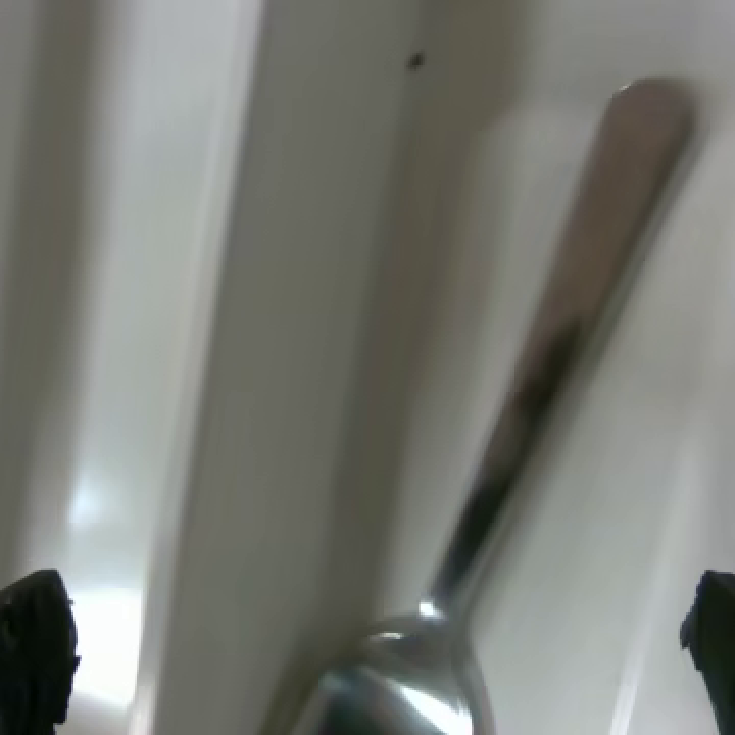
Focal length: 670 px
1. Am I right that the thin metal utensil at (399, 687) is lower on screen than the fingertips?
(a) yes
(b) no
a
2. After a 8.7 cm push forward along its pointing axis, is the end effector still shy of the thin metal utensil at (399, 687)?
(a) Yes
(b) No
b
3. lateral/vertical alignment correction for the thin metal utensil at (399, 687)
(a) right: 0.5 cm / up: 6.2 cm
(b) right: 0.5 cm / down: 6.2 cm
b
